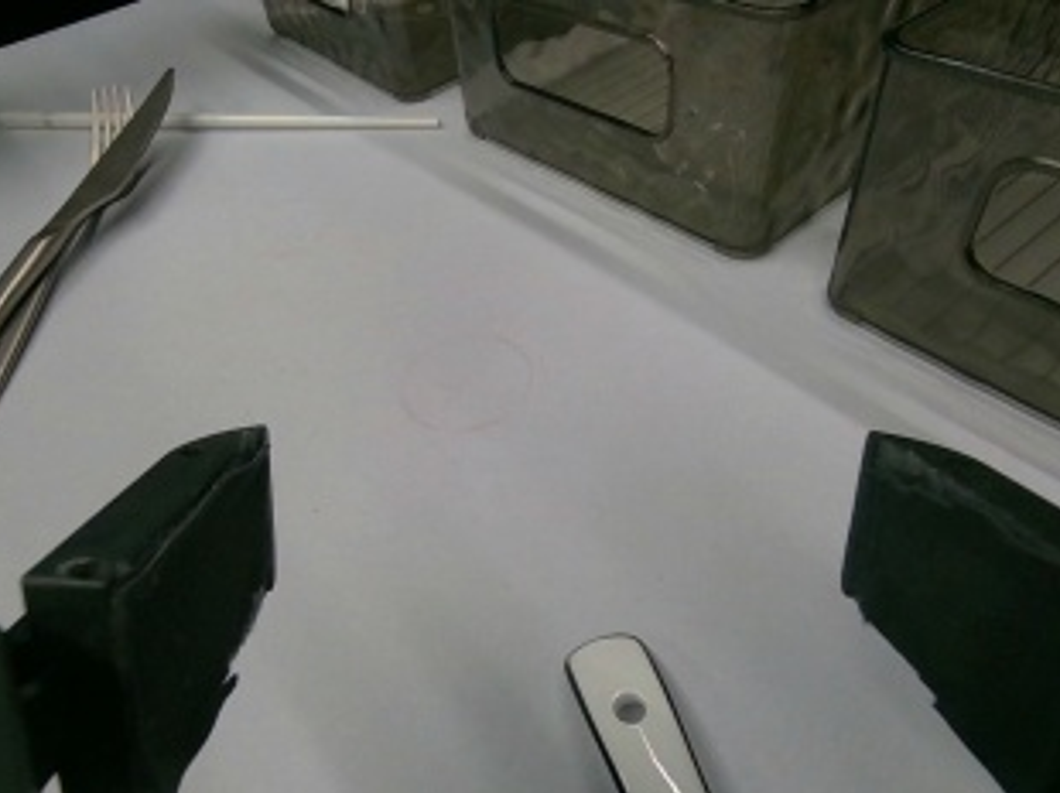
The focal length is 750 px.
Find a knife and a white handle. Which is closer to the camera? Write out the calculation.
Knife: pixel (35, 258), depth: about 27.7 cm
White handle: pixel (647, 736), depth: about 13.5 cm
Depths: 13.5 < 27.7
Answer: white handle
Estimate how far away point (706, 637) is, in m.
0.158
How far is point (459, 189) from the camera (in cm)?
29.0
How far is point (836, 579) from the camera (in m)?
0.162
